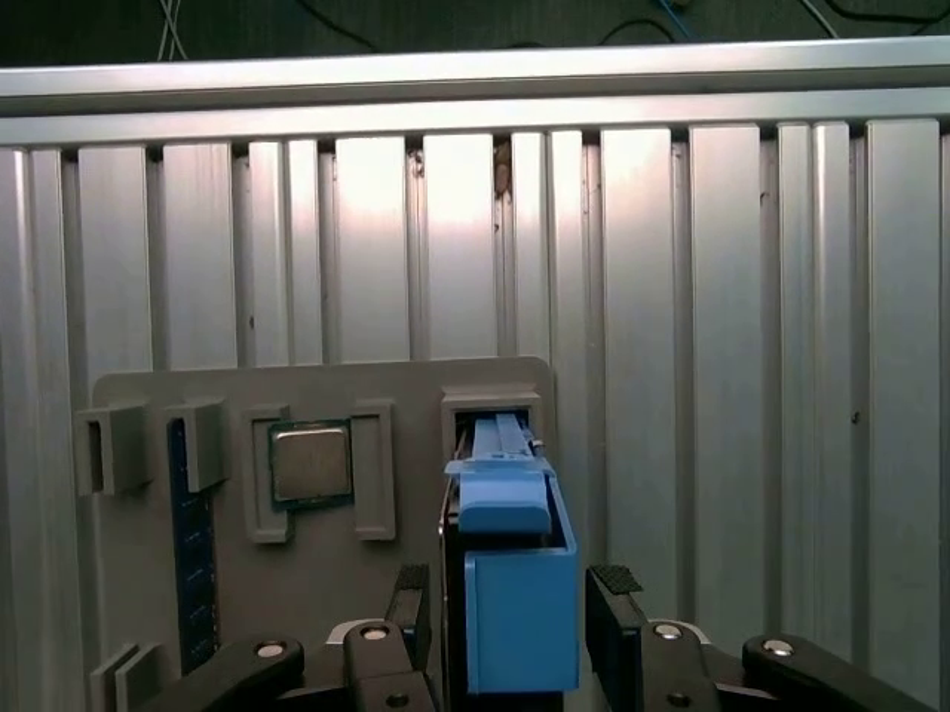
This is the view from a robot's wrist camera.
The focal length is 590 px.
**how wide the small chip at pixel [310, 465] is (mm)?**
35 millimetres

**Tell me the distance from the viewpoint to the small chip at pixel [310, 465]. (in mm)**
253 millimetres

